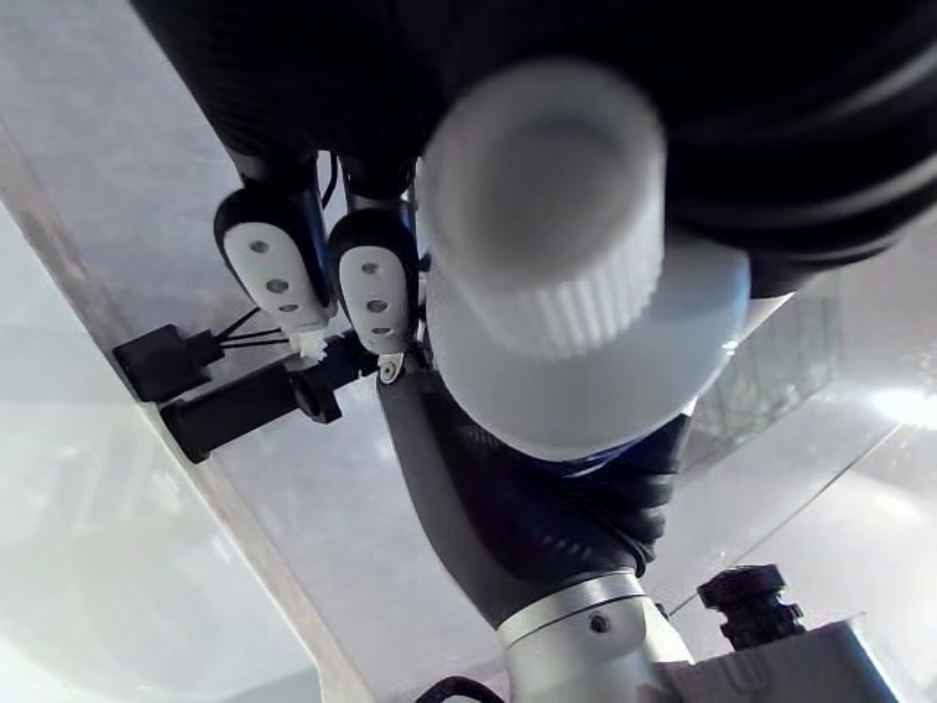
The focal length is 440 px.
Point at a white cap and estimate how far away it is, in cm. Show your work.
Pixel: (542, 183)
Opposite edges: (543, 62), (543, 358)
Apparent size = 358 - 62 = 296 px
Real size ≈ 3.6 cm
Distance from the camera = focal length × real size / apparent size = 440 × 3.6 / 296 = 5.4 cm
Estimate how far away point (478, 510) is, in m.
0.111
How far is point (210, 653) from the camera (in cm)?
27.8
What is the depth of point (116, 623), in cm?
24.9
